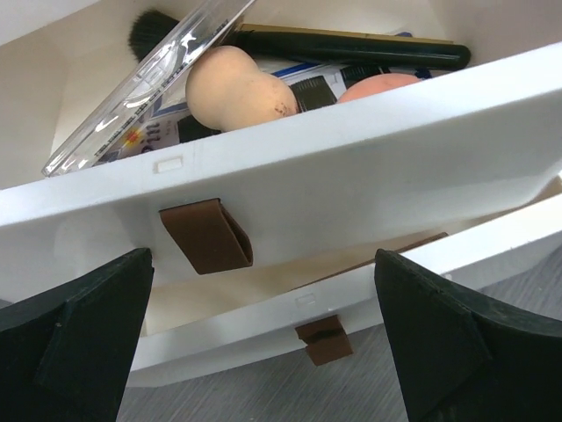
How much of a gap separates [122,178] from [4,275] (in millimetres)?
82

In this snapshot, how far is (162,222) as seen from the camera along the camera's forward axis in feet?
0.371

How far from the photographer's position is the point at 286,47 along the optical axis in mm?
187

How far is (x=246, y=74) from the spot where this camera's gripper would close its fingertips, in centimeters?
8.0

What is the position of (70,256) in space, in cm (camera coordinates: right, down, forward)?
(-7.7, 1.6, 13.5)

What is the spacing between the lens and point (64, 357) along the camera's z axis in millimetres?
84

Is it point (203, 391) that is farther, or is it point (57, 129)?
point (203, 391)

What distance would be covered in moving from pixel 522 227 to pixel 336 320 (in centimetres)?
8.2

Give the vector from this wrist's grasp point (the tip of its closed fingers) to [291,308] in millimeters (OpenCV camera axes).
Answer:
(11, 21, 6)

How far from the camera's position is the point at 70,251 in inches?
5.16

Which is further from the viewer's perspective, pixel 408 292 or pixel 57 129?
pixel 57 129

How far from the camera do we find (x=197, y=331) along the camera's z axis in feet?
0.528

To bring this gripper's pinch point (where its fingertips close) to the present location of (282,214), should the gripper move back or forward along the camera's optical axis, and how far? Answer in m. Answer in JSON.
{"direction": "back", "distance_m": 0.022}

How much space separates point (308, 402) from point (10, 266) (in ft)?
0.710

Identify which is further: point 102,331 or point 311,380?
point 311,380

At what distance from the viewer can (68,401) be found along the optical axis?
0.086 m

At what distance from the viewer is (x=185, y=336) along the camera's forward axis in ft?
0.529

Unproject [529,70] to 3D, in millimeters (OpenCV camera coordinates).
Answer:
(62, -35, 96)

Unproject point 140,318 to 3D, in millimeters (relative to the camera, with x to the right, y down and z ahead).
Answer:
(-51, 39, 135)

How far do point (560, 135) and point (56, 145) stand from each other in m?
0.232

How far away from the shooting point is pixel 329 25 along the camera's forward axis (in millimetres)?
196

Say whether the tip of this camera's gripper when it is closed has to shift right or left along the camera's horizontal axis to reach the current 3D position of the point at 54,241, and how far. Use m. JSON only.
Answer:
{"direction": "left", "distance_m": 0.068}

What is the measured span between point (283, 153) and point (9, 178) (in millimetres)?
160

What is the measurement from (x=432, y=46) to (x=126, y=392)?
1.085 ft

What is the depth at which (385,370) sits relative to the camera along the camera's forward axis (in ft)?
0.885

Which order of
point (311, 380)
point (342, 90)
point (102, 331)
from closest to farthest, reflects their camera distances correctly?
point (102, 331) → point (342, 90) → point (311, 380)

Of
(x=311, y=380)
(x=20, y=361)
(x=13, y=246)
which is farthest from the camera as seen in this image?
(x=311, y=380)
